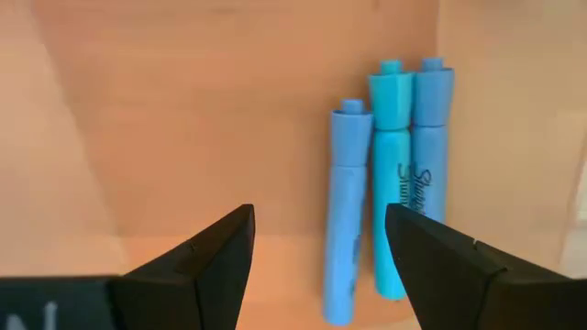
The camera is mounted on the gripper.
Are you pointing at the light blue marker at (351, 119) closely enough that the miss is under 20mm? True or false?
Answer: false
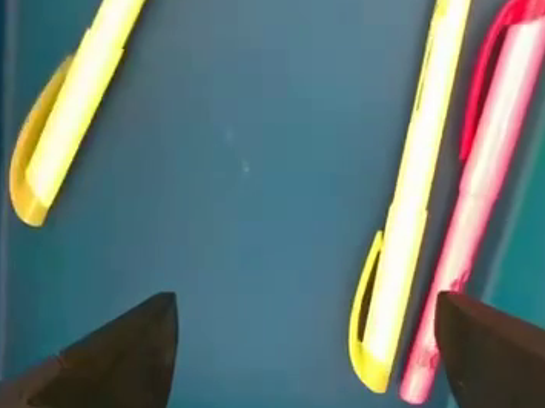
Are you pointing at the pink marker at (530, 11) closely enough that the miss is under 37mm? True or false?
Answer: false
